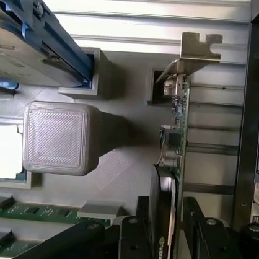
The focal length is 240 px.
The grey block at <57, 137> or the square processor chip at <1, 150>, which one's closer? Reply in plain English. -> In the depth comparison of the square processor chip at <1, 150> and the grey block at <57, 137>, the closer one is the grey block.
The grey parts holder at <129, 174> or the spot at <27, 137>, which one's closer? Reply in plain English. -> In the depth comparison of the spot at <27, 137> and the grey parts holder at <129, 174>, the closer one is the spot at <27, 137>.
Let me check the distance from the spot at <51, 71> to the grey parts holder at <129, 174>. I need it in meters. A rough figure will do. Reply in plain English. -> The distance separating the spot at <51, 71> and the grey parts holder at <129, 174> is roughly 0.12m.
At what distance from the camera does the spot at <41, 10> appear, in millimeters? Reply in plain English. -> The camera is separated from the spot at <41, 10> by 116mm.
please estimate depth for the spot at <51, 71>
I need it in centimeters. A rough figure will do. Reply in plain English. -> From where the picture was taken, the spot at <51, 71> is about 17cm away.
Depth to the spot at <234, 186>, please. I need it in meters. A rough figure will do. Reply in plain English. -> The camera is separated from the spot at <234, 186> by 0.22m.
